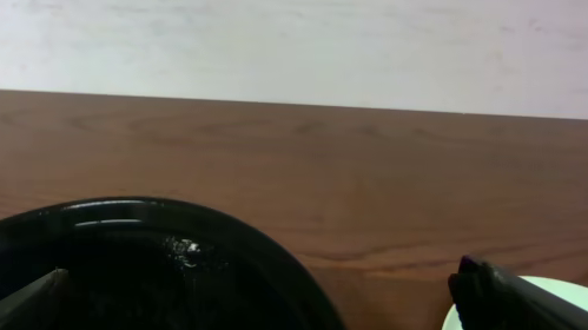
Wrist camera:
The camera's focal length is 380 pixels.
the glossy round black tray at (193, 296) forward offset from the gripper tips along the gripper's pointing direction: 14.4cm
the glossy round black tray offset from gripper (L/R): left 4.6cm
the glossy round black tray vertical offset from gripper line, end-effector frame: down 14.4cm
